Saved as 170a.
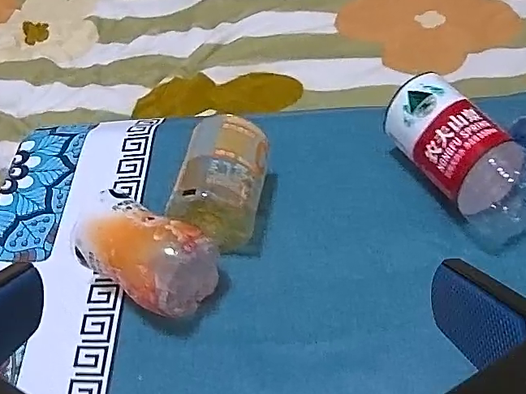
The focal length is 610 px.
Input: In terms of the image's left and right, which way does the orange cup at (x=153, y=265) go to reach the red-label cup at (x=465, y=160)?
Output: Right
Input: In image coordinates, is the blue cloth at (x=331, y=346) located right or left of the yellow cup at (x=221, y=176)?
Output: Right
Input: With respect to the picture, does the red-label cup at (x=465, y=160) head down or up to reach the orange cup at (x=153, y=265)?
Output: Down
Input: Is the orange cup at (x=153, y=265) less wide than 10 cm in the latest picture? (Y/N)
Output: Y
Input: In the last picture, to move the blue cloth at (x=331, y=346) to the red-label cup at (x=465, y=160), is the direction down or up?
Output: Up
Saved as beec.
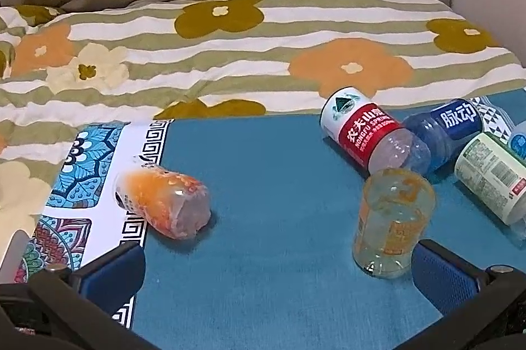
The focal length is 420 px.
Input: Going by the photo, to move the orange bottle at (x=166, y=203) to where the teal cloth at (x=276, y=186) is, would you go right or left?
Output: Right
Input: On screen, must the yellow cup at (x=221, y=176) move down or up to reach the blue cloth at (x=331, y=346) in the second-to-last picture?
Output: Down
